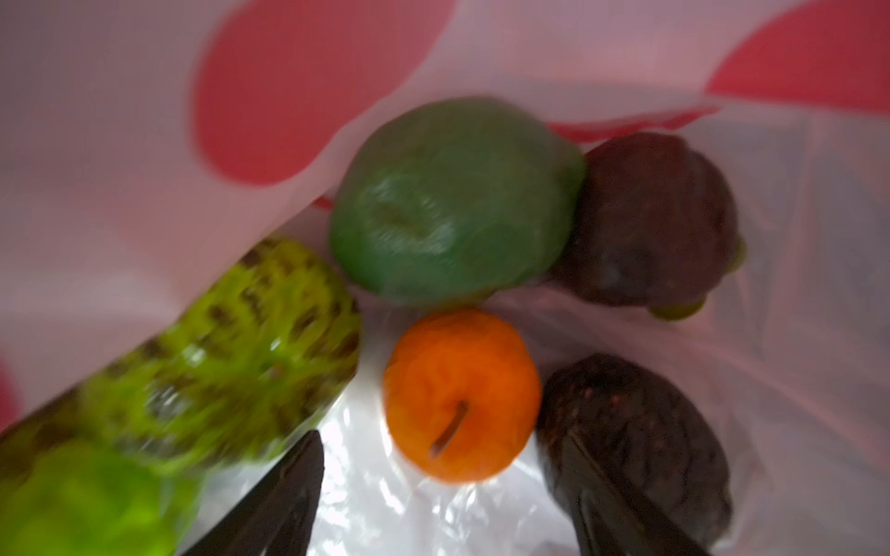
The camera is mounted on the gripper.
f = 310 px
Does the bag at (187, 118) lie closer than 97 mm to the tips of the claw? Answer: no
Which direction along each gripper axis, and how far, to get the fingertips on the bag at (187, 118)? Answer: left 116 mm, up 81 mm and forward 100 mm
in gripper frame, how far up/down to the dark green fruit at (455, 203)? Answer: up 64 mm
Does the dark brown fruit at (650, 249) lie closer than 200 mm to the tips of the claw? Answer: yes
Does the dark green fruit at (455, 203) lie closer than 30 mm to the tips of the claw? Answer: no
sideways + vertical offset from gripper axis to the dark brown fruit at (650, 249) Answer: right 66 mm and up 50 mm
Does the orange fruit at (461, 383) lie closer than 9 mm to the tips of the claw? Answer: no
